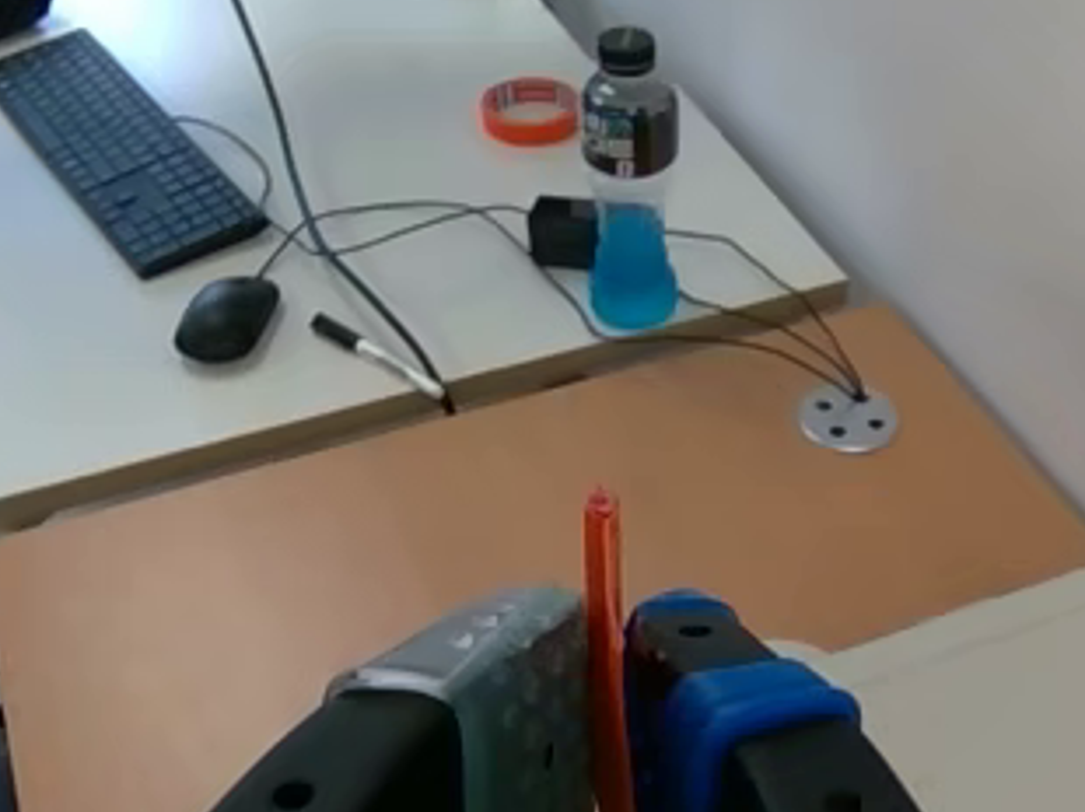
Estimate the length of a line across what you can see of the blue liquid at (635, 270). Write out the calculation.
Physical span ~ 9.2 cm
Opposite edges: (635, 208), (635, 327)
Apparent span = 327 - 208 = 119 px
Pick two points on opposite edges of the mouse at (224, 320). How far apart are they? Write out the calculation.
Physical span ~ 6.9 cm
Opposite edges: (180, 320), (274, 320)
Apparent span = 274 - 180 = 94 px
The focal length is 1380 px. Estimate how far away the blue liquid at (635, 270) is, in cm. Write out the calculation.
Distance from the camera = focal length * physical span / apparent span = 1380 * 9.2 / 119 = 106.7 cm
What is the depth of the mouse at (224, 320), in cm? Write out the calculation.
Distance from the camera = focal length * physical span / apparent span = 1380 * 6.9 / 94 = 101.3 cm
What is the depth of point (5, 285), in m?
1.098
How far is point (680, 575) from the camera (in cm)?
92.5
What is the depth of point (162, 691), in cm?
84.3
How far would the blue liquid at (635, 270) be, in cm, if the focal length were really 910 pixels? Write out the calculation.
Distance from the camera = focal length * physical span / apparent span = 910 * 9.2 / 119 = 70.4 cm
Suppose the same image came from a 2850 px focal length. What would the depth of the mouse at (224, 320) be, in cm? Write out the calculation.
Distance from the camera = focal length * physical span / apparent span = 2850 * 6.9 / 94 = 209.2 cm
